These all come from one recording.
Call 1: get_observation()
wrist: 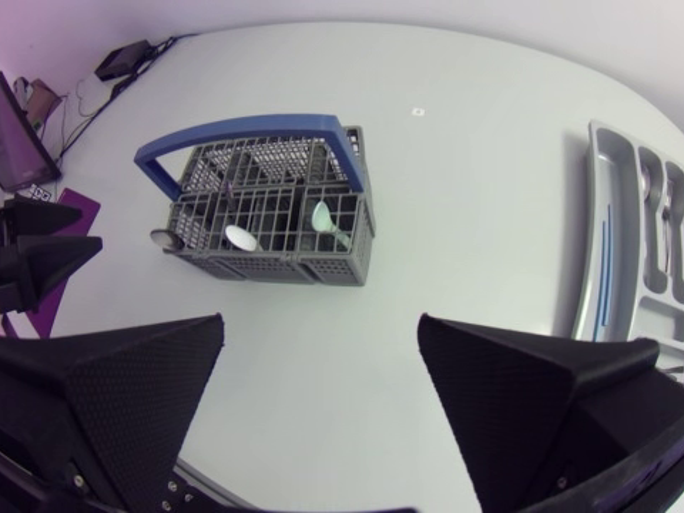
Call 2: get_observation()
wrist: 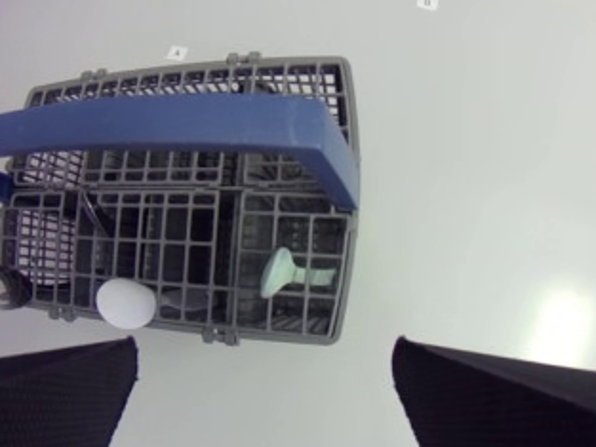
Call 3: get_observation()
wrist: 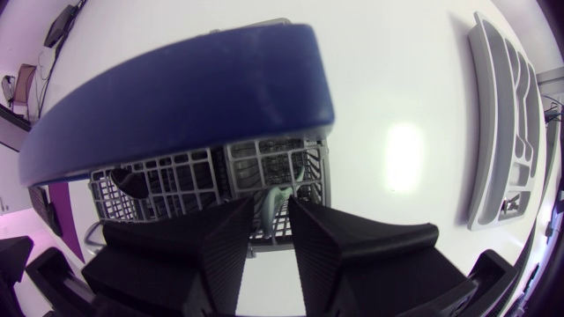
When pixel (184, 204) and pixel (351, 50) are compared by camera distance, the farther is pixel (351, 50).
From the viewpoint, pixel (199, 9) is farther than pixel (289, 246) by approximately 13 centimeters.
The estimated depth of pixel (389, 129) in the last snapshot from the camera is 22 centimeters.
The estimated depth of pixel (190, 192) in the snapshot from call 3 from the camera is 12 centimeters.
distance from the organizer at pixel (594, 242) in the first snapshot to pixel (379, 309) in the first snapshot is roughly 28 centimeters
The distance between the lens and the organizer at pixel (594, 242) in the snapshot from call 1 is 30 centimeters.
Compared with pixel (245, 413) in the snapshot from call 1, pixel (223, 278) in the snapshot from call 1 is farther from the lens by 6 centimeters.
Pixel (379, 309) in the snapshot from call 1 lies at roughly 38 centimeters from the camera.
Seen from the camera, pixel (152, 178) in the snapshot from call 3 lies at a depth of 13 centimeters.
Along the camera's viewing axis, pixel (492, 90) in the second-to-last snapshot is 32 centimeters out.
